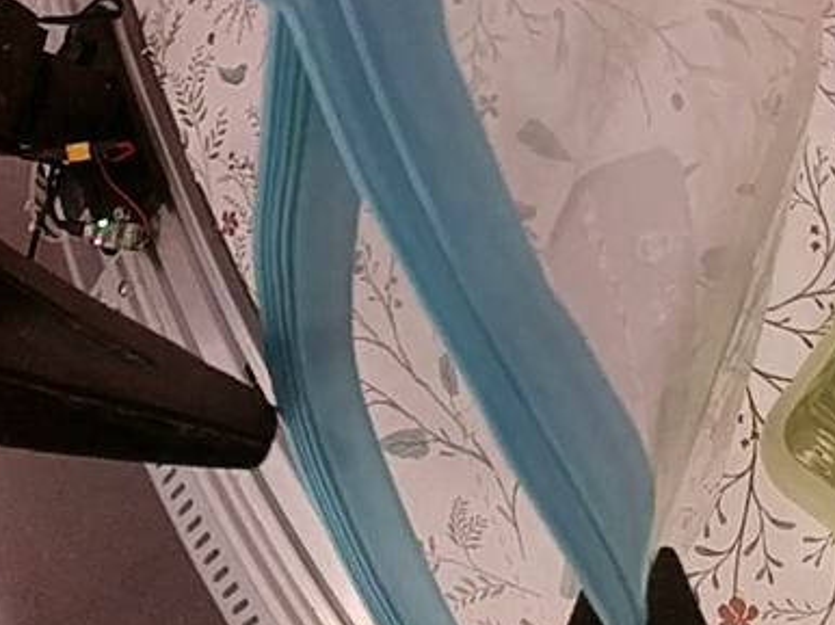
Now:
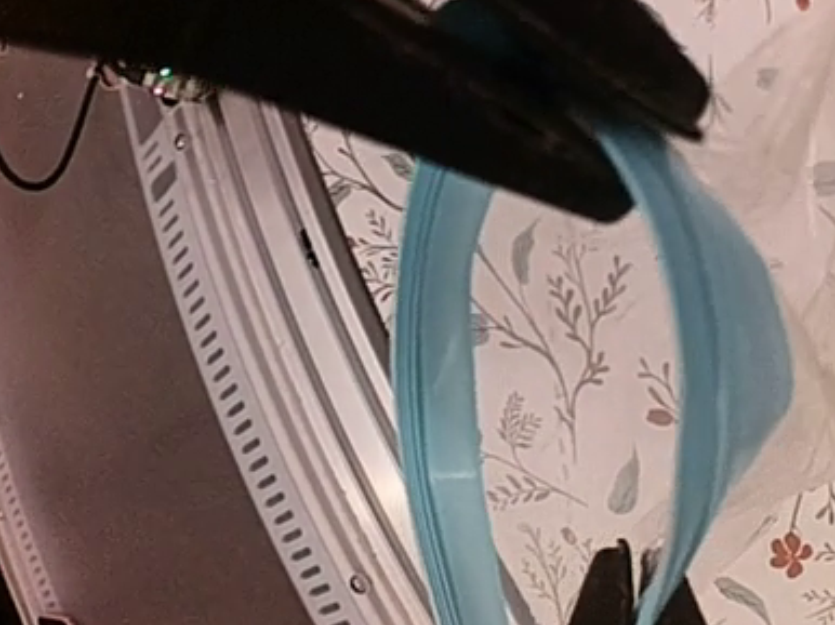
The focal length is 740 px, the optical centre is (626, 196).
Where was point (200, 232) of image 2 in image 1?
hidden
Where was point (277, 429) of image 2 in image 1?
[248, 561]
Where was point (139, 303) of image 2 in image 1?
hidden
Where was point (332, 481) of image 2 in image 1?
[301, 599]
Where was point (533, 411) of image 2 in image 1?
[478, 513]
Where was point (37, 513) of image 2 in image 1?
out of view
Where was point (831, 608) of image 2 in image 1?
out of view
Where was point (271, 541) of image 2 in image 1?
out of view
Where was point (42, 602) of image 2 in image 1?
out of view
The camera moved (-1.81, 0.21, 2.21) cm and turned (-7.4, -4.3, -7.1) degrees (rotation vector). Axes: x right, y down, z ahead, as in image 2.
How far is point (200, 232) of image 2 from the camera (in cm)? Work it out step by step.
Same point in image 1: hidden, so can't triangulate
Depth by eye ~ 38.2 cm
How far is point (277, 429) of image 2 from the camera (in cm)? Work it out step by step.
Same point in image 1: (248, 561)
Lens distortion: too large to triangulate
Depth by eye ~ 35.1 cm
